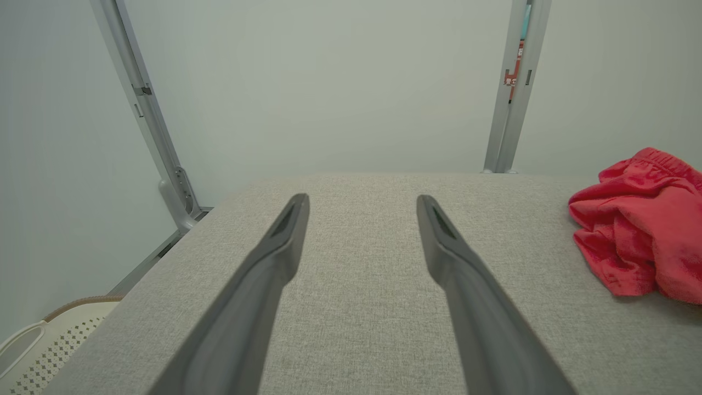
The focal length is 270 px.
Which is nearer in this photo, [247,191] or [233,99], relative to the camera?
[247,191]

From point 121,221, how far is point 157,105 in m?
0.35

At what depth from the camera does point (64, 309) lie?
1.661 ft

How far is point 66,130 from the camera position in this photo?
1.729ft

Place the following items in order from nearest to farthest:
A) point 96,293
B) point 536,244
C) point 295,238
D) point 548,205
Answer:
point 295,238, point 536,244, point 548,205, point 96,293

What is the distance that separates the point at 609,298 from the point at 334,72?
0.66 meters

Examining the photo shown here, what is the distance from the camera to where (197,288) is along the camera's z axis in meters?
0.28

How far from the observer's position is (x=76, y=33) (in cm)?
52.6

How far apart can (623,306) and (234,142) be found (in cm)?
87.7

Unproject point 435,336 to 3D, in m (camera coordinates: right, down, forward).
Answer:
(0.068, 0.116, 0.211)

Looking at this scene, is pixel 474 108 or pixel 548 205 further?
pixel 474 108

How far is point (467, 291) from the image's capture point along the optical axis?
0.07 metres

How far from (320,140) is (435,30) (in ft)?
1.30

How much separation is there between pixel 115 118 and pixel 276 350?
0.72 meters

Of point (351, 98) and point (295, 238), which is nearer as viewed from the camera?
point (295, 238)

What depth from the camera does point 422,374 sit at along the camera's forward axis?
0.622ft

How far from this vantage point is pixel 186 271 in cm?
30.7

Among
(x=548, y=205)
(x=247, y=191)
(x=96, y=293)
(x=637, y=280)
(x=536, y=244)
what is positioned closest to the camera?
(x=637, y=280)

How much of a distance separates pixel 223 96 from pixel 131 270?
529mm

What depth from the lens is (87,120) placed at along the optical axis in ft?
1.87

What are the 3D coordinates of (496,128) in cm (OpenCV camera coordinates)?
(38.4, -16.2, 69.5)

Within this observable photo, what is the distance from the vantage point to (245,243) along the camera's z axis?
0.33 m

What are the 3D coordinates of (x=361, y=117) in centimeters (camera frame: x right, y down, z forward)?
(3.3, -19.7, 73.0)
